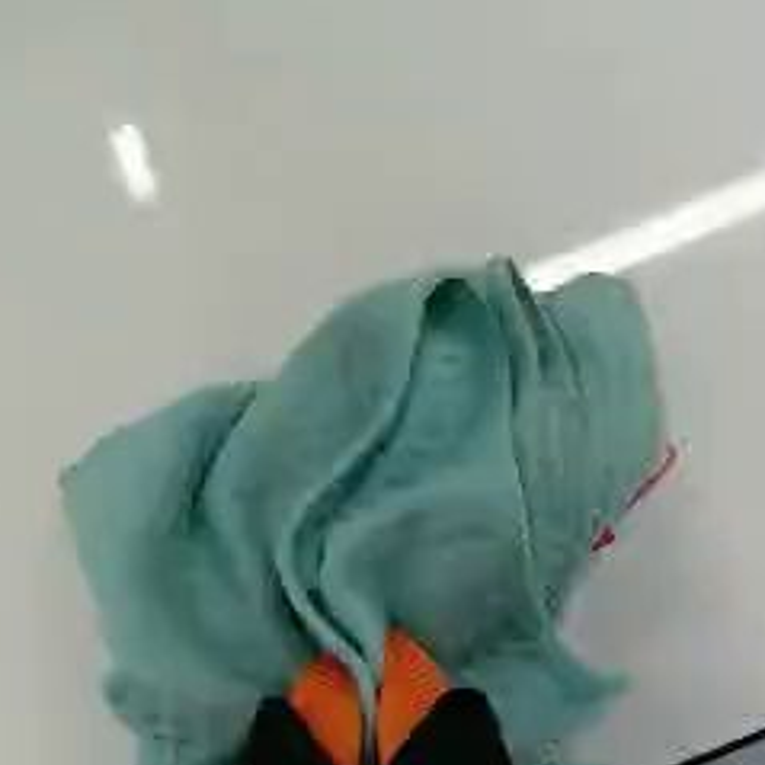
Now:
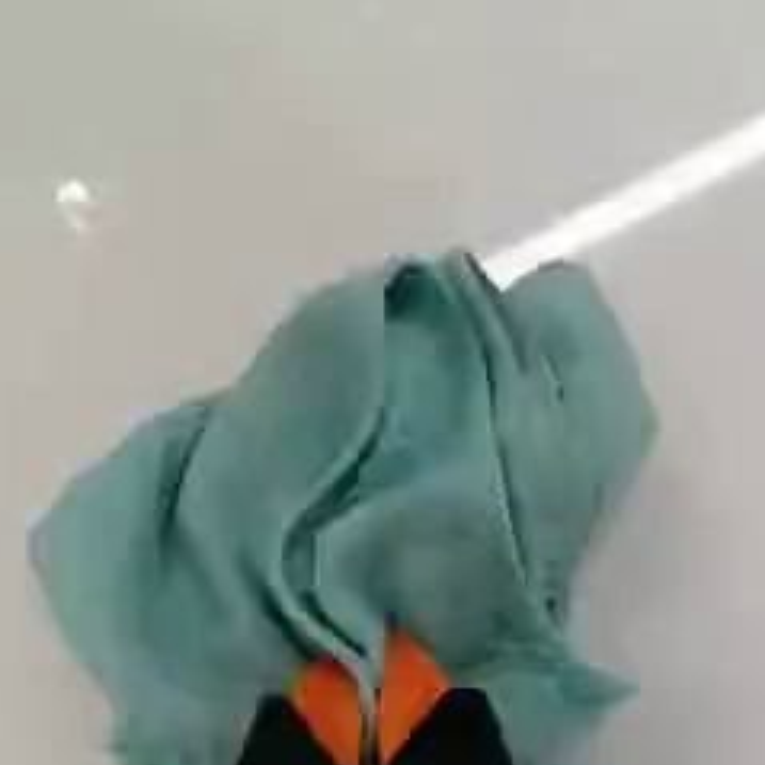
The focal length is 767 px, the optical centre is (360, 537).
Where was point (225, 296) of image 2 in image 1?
[408, 44]
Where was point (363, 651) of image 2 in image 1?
moved
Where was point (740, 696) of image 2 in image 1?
out of view
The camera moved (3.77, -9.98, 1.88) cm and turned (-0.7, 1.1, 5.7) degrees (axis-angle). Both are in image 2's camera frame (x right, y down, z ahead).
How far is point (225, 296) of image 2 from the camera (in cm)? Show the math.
Match in image 1: (408, 44)
Lens distortion: small
With the camera's turn undone = (408, 44) rotated by (0.7, -1.1, -5.7) degrees = (344, 29)
Shift in y = 29 - 296 = -267 px
Pixels from centre = 29 - 537 = -508 px
Depth = (focal length × move down - pixels from centre × move ahead) / shift = (767 × (-9.98) - (-508) × 1.88) / (-267) = (-7654.66 - (-955.04)) / (-267) = -6699.62 / (-267) = 25.1 cm
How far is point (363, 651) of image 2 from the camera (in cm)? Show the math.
Match in image 1: it moved, so can't triangulate
Depth ≈ 15.2 cm
